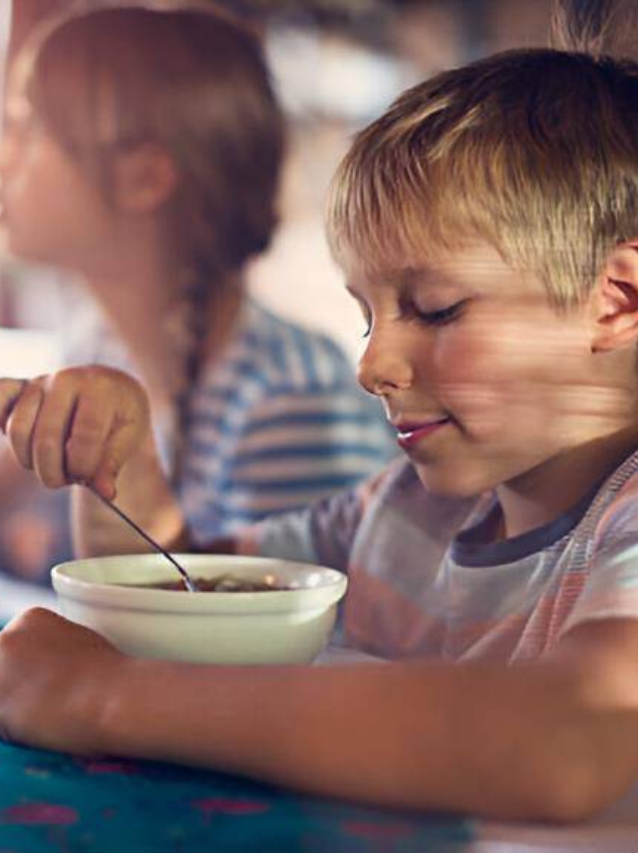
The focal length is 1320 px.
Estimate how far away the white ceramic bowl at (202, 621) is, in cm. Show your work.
Opposite edges: (51, 584), (344, 597)
Actual size ≈ 13.1 cm
Size in pixels = √((344 - 51)² + (597 - 584)²) = 293 px
Depth = focal length · actual size / size in pixels = 1320 · 13.1 / 293 = 59.0 cm
